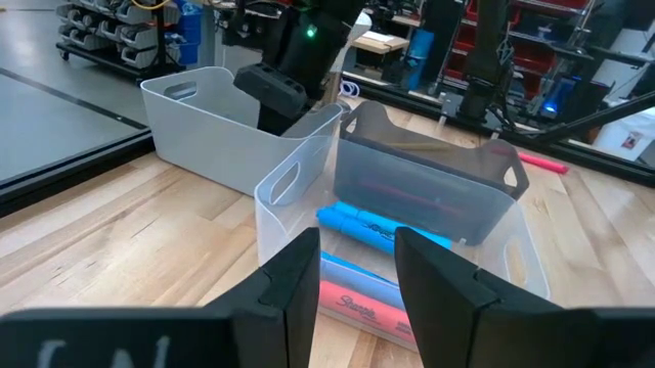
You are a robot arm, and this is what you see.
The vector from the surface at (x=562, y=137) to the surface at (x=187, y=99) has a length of 67.4 cm.
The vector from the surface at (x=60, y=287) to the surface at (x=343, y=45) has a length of 29.4 cm.
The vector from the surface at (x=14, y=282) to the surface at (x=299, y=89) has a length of 24.7 cm.
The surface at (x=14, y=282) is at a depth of 21.9 cm.
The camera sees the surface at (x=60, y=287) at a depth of 22.1 cm.
